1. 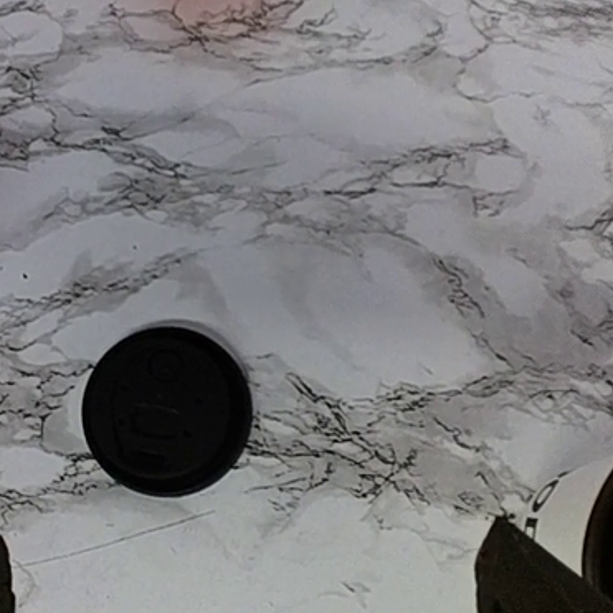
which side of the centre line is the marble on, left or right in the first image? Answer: Right
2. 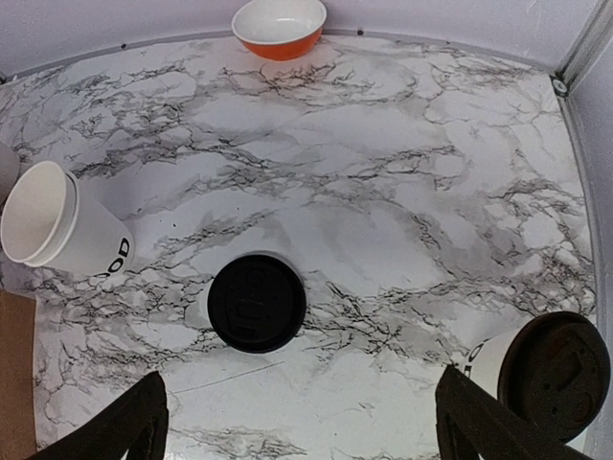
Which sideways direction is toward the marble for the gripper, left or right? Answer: Right
